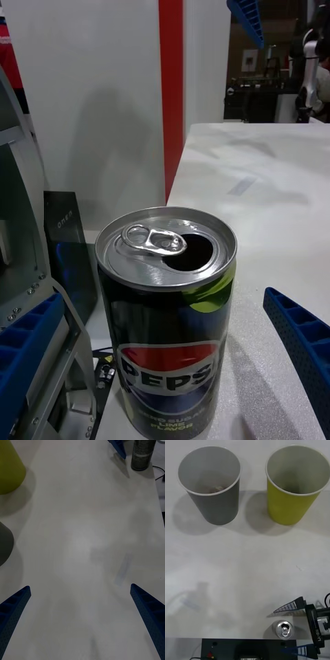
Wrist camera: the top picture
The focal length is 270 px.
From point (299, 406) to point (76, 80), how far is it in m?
1.03

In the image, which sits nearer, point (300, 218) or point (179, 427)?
point (179, 427)

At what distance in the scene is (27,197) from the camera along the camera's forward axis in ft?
0.87

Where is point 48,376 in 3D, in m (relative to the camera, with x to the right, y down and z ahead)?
(-0.143, 0.195, 0.335)

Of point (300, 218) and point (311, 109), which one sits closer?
point (300, 218)

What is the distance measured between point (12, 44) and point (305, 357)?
45.43 inches

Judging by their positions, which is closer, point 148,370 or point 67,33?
point 148,370

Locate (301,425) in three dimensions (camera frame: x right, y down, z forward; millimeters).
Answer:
(69, 101, 132)

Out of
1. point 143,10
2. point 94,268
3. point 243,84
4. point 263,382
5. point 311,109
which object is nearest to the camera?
point 263,382

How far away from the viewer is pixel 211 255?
9.3cm

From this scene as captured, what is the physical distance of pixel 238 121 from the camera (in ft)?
8.80

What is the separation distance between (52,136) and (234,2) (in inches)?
33.08

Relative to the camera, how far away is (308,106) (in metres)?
2.10

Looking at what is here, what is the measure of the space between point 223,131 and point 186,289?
0.73 metres

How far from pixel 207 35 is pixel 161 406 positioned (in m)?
2.67

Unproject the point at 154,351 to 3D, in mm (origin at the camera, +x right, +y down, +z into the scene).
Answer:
(-2, 43, 90)

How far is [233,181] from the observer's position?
416mm

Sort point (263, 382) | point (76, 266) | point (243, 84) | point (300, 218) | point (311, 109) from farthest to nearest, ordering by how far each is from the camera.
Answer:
point (243, 84) → point (311, 109) → point (76, 266) → point (300, 218) → point (263, 382)

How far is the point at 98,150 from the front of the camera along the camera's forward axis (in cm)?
100.8

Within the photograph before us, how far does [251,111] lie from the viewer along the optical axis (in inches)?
95.49

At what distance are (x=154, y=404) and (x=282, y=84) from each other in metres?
2.74

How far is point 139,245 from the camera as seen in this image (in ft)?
0.32

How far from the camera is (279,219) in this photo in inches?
12.28
